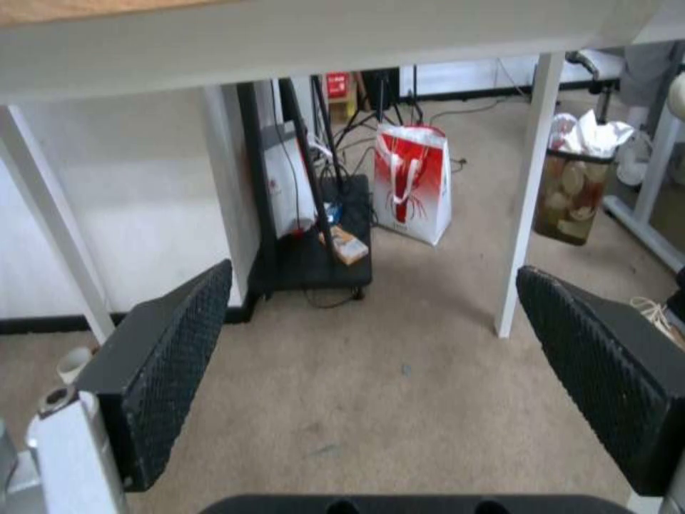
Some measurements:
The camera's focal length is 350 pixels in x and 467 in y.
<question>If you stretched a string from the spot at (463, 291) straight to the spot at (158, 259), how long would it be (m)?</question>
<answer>The 3D distance between the spot at (463, 291) and the spot at (158, 259) comes to 0.958 metres.</answer>
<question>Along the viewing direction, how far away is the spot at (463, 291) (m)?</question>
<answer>The distance between the lens and the spot at (463, 291) is 1.124 metres.</answer>
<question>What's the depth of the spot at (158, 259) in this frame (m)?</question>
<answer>In camera coordinates, the spot at (158, 259) has a depth of 1.051 metres.</answer>
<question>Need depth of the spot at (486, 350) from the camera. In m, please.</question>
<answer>In camera coordinates, the spot at (486, 350) has a depth of 0.960 metres.</answer>
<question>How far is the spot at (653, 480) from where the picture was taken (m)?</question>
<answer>The spot at (653, 480) lies at roughly 0.077 metres from the camera.</answer>
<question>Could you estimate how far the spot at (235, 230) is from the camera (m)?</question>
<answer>In this image, the depth of the spot at (235, 230) is roughly 1.065 metres.</answer>
